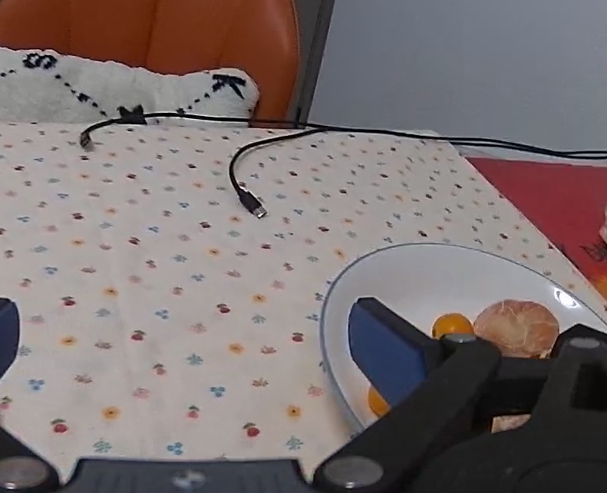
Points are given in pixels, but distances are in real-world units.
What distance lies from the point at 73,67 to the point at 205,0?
0.228 m

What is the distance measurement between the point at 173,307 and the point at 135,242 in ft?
0.212

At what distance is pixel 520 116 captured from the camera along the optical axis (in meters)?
1.115

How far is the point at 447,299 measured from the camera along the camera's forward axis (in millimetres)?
354

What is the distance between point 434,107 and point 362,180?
0.938 m

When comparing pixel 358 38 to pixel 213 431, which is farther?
pixel 358 38

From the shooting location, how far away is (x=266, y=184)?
46.3cm

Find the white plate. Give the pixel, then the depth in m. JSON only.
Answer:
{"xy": [408, 271], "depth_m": 0.348}

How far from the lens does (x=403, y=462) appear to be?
6.9 centimetres

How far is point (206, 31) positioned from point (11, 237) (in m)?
0.582

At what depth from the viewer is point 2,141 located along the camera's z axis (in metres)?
0.416

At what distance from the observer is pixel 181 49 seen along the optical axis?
2.694 ft

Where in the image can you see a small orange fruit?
(454,323)

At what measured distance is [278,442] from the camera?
257 millimetres

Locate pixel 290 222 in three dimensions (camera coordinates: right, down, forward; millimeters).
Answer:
(-10, -18, 422)

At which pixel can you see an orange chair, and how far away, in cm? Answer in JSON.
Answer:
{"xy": [146, 2], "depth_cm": 80.1}

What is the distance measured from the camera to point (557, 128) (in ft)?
3.380

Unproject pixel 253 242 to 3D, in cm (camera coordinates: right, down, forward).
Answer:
(-3.4, -0.3, 38.8)

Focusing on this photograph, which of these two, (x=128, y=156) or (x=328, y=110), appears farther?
(x=328, y=110)

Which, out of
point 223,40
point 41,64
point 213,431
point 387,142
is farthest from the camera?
point 223,40
